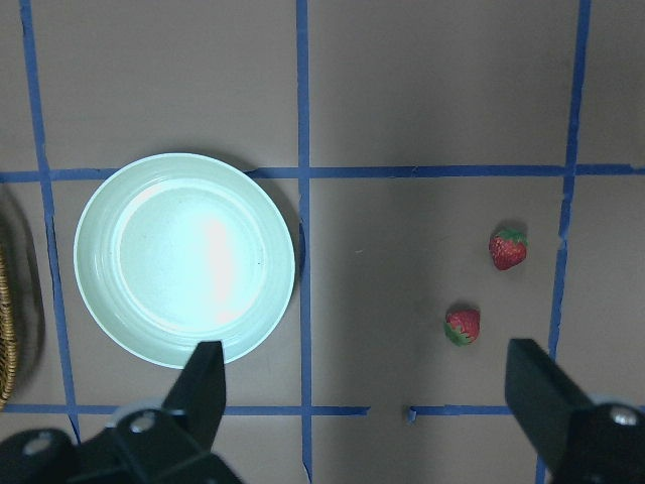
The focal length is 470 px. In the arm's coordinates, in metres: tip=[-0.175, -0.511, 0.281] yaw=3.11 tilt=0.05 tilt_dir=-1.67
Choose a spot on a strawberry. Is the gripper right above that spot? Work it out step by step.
Strawberry: at (507, 246)
Where the gripper would land: (349, 233)
Error right in the picture ~ 0.135 m
Error up in the picture ~ -0.009 m
Picture right, in the arm's axes = (cos(yaw), sin(yaw)) = (cos(3.11), sin(3.11)) = (-1.000, 0.032)
Picture up, in the arm's axes = (-sin(yaw), cos(yaw)) = (-0.032, -1.000)
Move = error right * picture right + error up * picture up = 0.135 * (-1.000, 0.032) + (-0.009) * (-0.032, -1.000) = (-0.135, 0.013) m
New position = tip + move = (-0.175, -0.511) + (-0.135, 0.013) = (-0.310, -0.498) m
Length of the move = sqrt((-0.135)**2 + 0.013**2) = 0.136 m
Lined up (within 0.02 m)? 0.136 >= 0.02, so no
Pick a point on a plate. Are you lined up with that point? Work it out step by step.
Plate: at (184, 262)
Where the gripper would land: (349, 233)
Error right in the picture ~ -0.151 m
Error up in the picture ~ -0.024 m
Picture right, in the arm's axes = (cos(yaw), sin(yaw)) = (cos(3.11), sin(3.11)) = (-1.000, 0.032)
Picture up, in the arm's axes = (-sin(yaw), cos(yaw)) = (-0.032, -1.000)
Move = error right * picture right + error up * picture up = -0.151 * (-1.000, 0.032) + (-0.024) * (-0.032, -1.000) = (0.152, 0.019) m
New position = tip + move = (-0.175, -0.511) + (0.152, 0.019) = (-0.023, -0.492) m
Length of the move = sqrt(0.152**2 + 0.019**2) = 0.153 m
Lined up (within 0.02 m)? 0.153 >= 0.02, so no
